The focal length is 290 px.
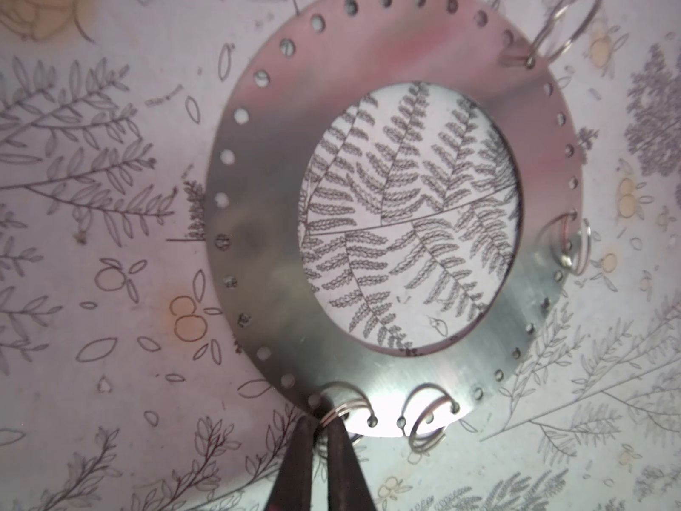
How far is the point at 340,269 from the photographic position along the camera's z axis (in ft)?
0.311

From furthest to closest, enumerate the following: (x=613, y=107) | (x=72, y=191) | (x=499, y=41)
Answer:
(x=613, y=107), (x=499, y=41), (x=72, y=191)

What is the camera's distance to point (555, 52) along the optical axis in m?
0.116

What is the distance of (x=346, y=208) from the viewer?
0.094 metres

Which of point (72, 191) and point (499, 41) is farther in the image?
point (499, 41)

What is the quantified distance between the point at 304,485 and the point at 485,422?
90 mm

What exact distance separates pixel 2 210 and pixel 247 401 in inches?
3.14

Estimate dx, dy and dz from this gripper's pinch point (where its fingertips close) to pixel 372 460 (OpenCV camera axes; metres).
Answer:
(0.019, 0.017, 0.013)

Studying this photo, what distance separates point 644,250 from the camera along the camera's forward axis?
0.141 meters

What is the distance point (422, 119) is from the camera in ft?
0.329

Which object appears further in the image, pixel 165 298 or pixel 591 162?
pixel 591 162

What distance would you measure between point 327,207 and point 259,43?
0.047 m

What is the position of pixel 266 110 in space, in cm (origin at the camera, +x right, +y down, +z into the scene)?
(-2.2, -3.9, 8.4)

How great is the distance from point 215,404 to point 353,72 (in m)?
0.105

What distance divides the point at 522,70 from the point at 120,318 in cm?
15.4

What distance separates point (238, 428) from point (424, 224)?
0.293 ft

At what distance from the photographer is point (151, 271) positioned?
7.7 cm

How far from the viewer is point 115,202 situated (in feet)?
0.240

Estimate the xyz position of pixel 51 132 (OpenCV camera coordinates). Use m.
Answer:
(-0.072, -0.029, 0.068)

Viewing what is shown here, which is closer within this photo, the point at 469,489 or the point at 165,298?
the point at 165,298

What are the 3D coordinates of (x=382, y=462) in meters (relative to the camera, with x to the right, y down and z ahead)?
(0.016, 0.073, 0.106)

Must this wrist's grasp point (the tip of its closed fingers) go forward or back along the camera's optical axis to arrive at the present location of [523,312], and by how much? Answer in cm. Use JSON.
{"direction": "forward", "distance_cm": 3.0}

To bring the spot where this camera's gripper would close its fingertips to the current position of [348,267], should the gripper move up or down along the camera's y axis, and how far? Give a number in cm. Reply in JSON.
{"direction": "up", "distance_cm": 5.1}

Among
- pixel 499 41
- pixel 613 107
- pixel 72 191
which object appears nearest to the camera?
pixel 72 191

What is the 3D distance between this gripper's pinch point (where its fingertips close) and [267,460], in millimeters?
19

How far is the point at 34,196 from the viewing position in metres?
0.067

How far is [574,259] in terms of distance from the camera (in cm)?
12.8
